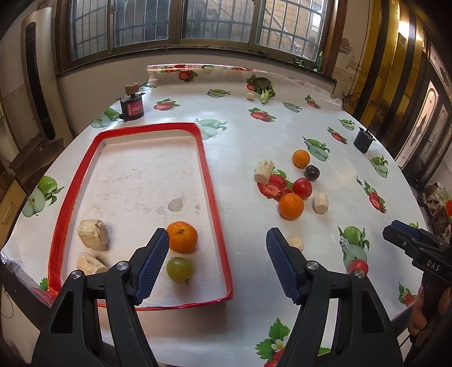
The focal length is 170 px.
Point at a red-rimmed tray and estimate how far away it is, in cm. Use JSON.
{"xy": [130, 174], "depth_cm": 25.2}
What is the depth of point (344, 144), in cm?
41.2
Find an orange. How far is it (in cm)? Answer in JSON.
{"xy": [182, 235], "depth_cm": 16.7}
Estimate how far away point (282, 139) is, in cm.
36.6
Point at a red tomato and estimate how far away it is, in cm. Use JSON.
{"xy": [302, 186], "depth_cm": 24.1}
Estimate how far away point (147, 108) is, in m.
0.422
